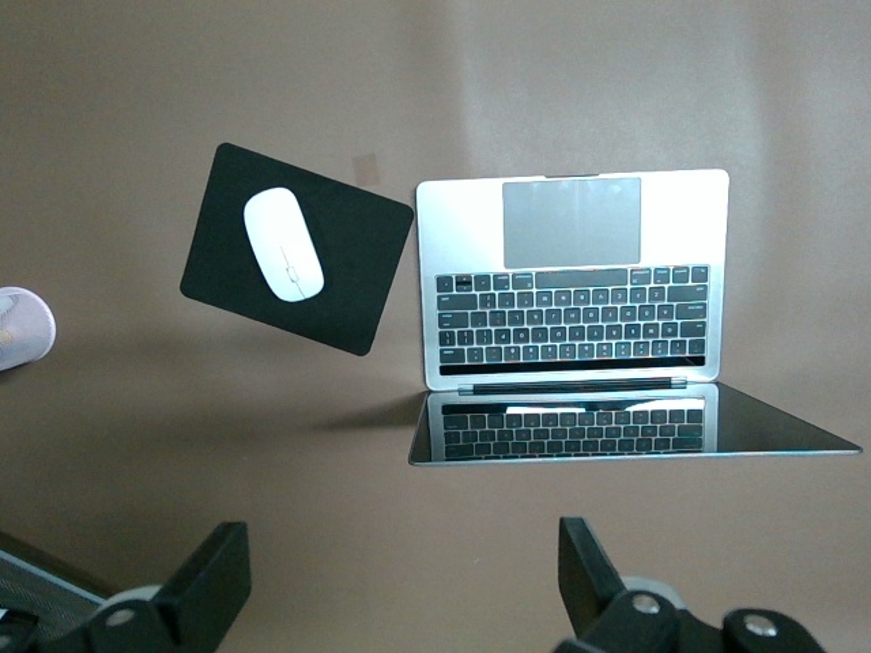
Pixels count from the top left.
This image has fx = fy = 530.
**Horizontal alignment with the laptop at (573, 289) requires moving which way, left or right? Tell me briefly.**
Right, no doubt.

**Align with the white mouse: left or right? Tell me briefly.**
Left.

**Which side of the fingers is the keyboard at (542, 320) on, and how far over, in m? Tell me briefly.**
Close to 0.113 metres right.

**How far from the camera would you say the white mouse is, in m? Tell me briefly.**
The camera is 0.512 metres from the white mouse.

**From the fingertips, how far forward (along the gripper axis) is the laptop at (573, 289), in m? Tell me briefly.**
0.372 metres along the approach axis.

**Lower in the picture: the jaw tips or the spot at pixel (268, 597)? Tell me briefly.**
The spot at pixel (268, 597) is lower in the picture.

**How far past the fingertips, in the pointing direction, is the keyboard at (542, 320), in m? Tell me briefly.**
Approx. 0.375 metres.

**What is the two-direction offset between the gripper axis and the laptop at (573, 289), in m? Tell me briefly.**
It's 0.144 metres right and 0.073 metres up.

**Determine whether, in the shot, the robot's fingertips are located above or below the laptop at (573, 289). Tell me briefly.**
The robot's fingertips appear below the laptop at (573, 289) in the shot.

